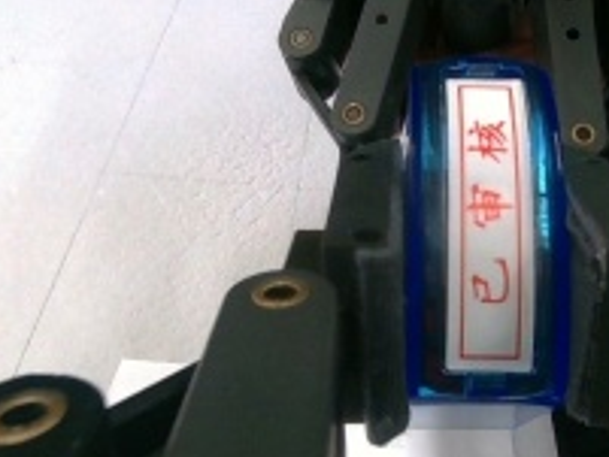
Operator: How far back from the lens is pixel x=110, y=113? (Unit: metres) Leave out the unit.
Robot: 0.362
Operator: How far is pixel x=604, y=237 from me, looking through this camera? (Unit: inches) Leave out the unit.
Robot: 3.1
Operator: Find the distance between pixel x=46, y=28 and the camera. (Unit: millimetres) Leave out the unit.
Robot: 414
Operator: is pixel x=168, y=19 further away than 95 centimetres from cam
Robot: No
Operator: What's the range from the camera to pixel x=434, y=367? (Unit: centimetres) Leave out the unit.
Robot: 9.4
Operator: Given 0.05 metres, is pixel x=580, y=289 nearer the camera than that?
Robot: No
